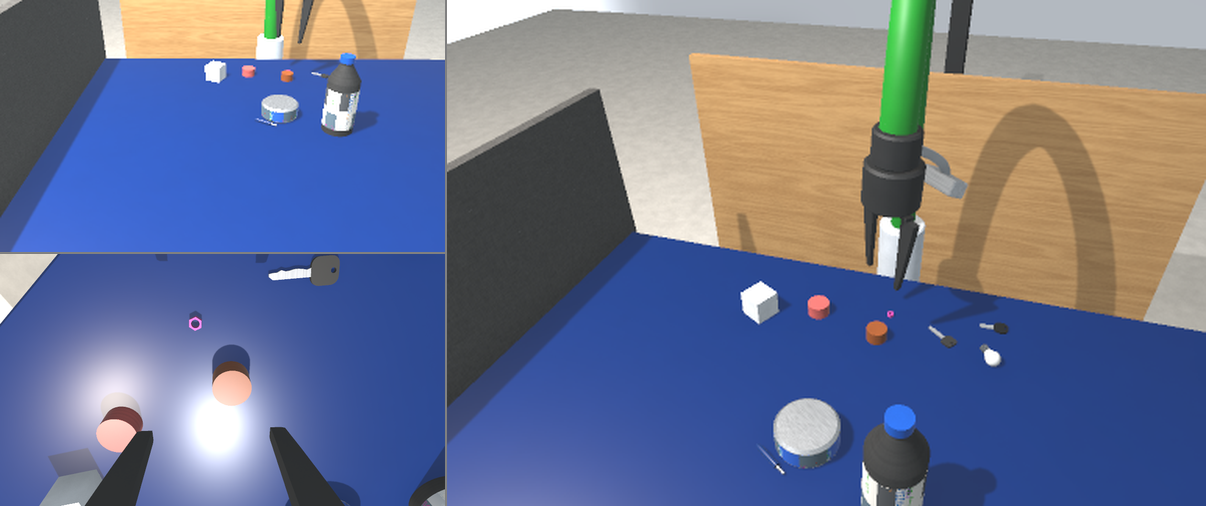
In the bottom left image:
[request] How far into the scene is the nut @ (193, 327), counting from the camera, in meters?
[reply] 0.227
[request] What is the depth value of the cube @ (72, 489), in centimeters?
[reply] 27.1
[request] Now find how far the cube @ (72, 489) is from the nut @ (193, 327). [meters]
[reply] 0.194
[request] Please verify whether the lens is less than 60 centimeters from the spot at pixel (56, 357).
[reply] yes
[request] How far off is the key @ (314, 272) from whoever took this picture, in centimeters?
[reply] 21.0
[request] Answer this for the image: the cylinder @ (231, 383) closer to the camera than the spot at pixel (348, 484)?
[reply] yes
